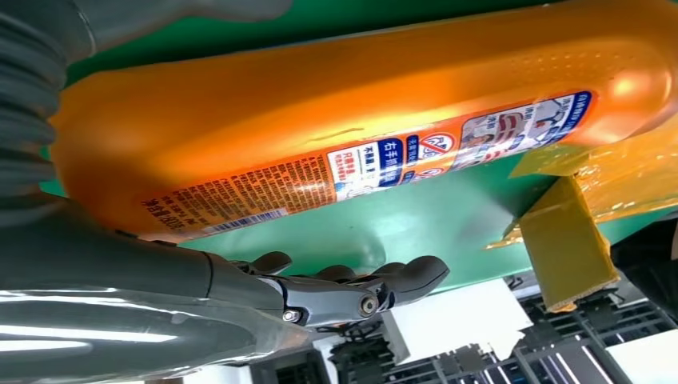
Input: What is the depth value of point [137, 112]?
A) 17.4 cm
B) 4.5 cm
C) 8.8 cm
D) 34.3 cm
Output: C
